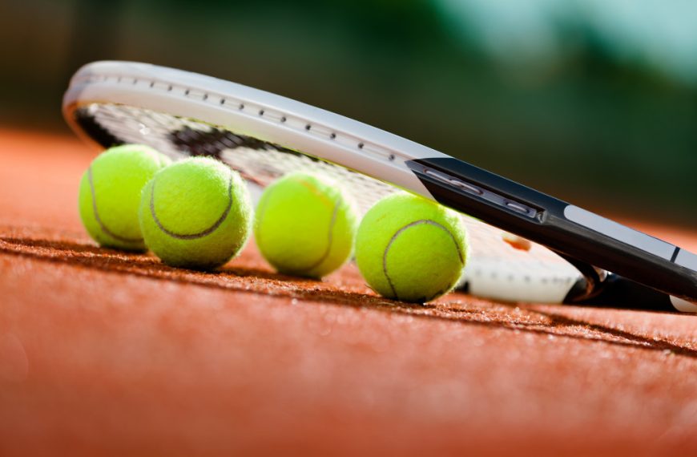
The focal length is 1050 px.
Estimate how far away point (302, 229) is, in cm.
69.2
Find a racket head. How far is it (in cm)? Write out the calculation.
Position in the image: (288, 149)
Edge pixels: (79, 73), (576, 269)
Size in the image = sqrt((576 - 79)**2 + (269 - 73)**2) = 534 px
Physical size ~ 32.3 cm
Distance = focal length * physical size / size in the image = 1050 * 32.3 / 534 = 63.5 cm
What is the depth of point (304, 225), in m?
0.691
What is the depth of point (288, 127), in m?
0.566
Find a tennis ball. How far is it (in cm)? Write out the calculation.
Position in the image: (195, 214)
Edge pixels: (141, 229), (249, 198)
Size in the image = sqrt((249 - 141)**2 + (229 - 198)**2) = 112 px
Physical size ~ 6.7 cm
Distance = focal length * physical size / size in the image = 1050 * 6.7 / 112 = 62.8 cm
